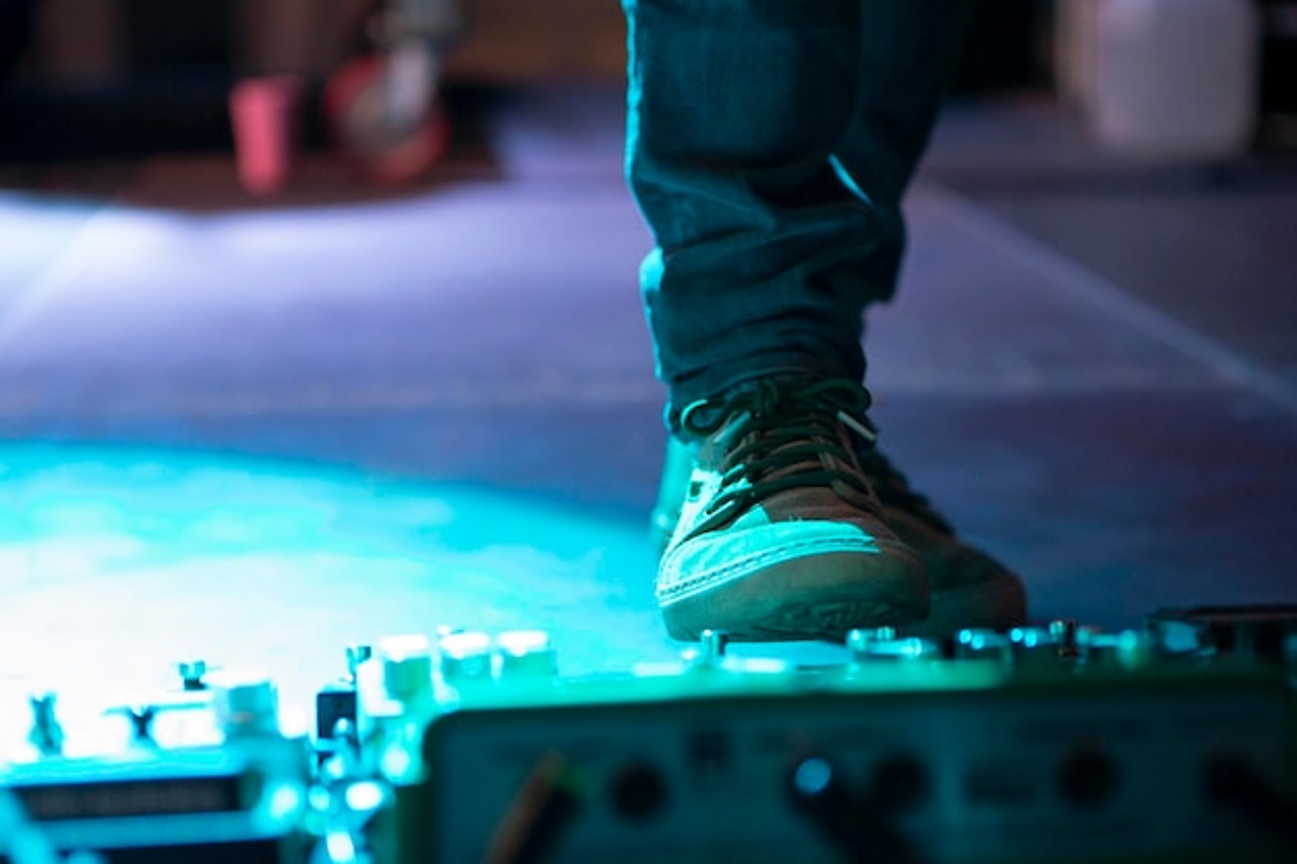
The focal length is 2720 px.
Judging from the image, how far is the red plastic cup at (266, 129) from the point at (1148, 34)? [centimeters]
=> 107.4 cm
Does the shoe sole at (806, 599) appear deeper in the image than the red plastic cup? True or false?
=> false
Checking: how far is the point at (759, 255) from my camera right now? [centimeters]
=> 103.2 cm
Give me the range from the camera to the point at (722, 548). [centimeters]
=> 97.5 cm
